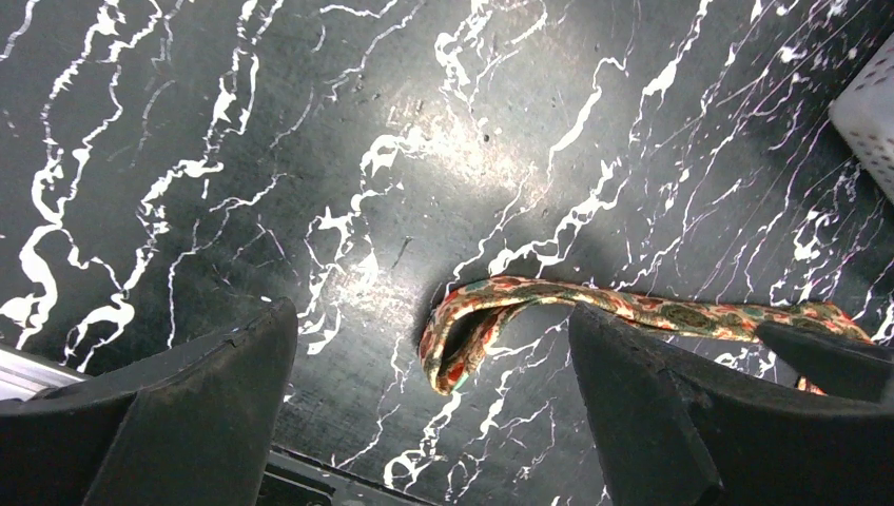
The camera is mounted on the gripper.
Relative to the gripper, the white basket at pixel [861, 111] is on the right.
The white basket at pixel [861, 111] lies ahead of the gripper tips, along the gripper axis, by 0.184 m.
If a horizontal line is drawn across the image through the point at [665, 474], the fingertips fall above it.
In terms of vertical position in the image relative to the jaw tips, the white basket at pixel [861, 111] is further up.
